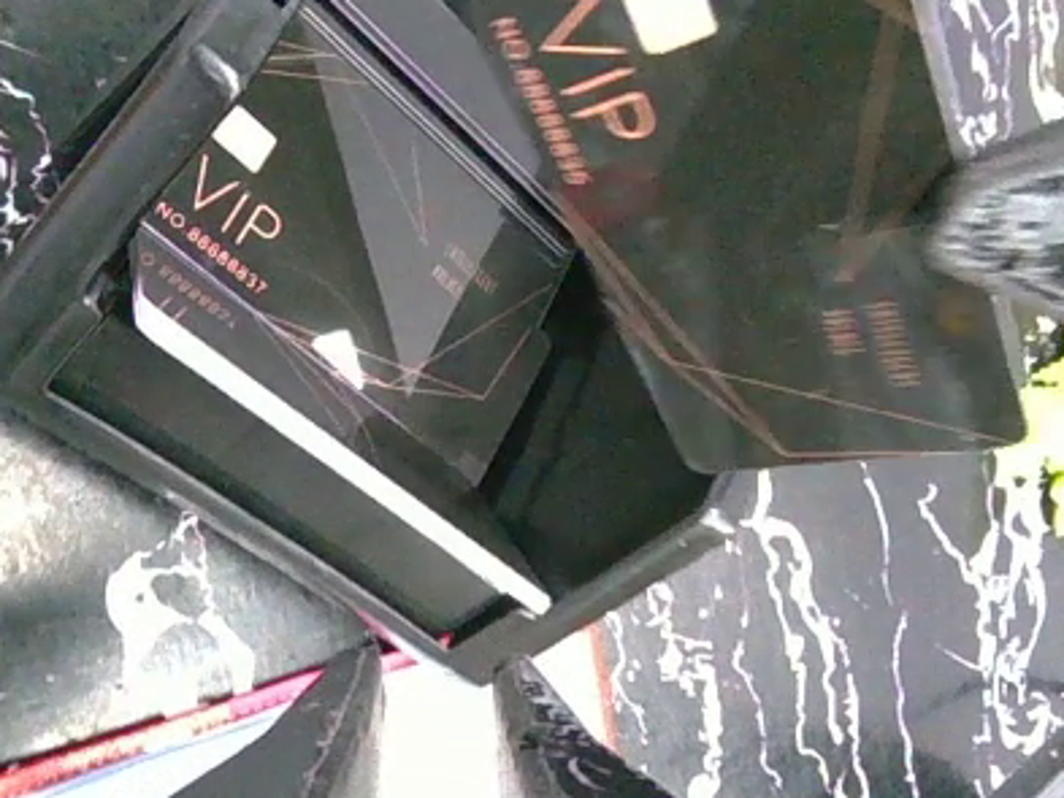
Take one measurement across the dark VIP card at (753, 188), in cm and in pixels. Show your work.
Physical size ~ 5.1 cm
Opposite edges: (578, 237), (944, 136)
Apparent size = sqrt((944 - 578)**2 + (237 - 136)**2) = 380 px
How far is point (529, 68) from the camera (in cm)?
13.9
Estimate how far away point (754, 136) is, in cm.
13.3
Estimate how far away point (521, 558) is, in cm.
20.1
